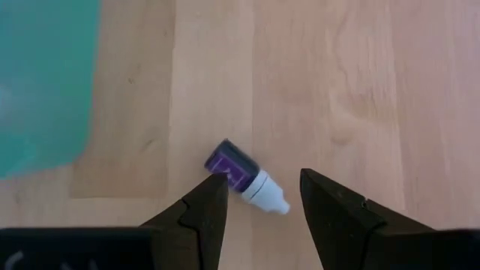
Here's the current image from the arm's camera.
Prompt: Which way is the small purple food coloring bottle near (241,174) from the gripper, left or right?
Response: Left, I think.

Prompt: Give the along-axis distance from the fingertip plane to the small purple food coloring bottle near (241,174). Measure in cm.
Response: Approximately 1.3 cm.

